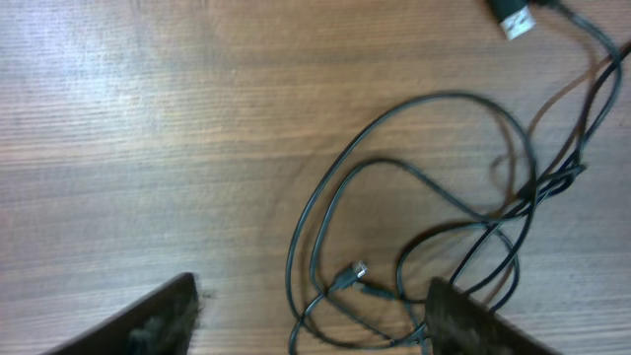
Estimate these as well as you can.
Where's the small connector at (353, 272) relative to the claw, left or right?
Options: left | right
right
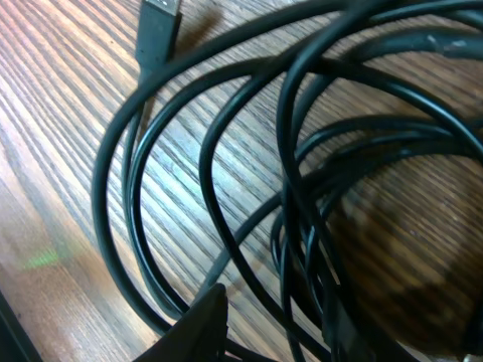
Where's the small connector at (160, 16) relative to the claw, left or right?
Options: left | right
left
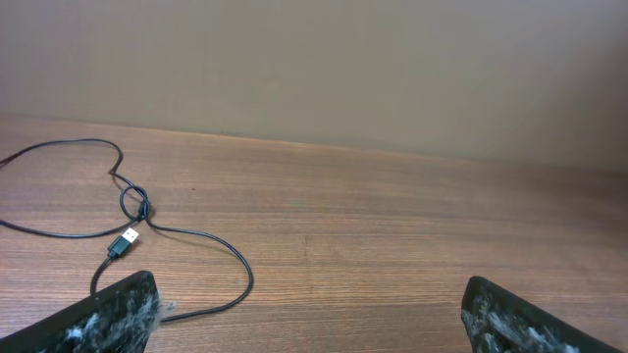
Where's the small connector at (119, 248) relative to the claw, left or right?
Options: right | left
left
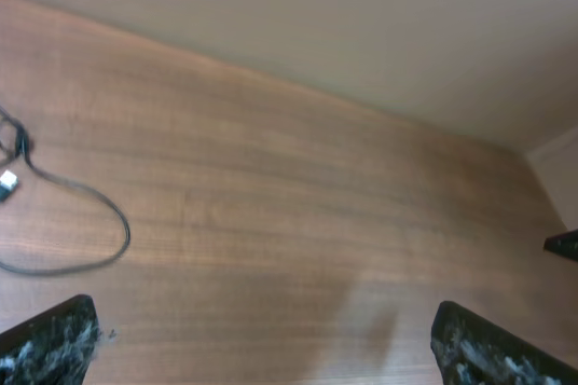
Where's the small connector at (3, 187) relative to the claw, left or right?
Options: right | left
left
